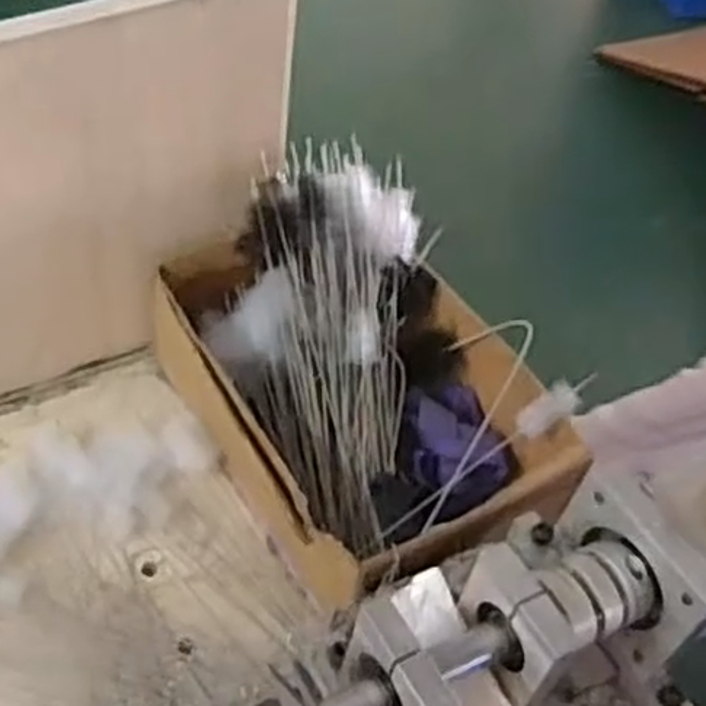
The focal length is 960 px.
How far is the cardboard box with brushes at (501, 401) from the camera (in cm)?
65.9
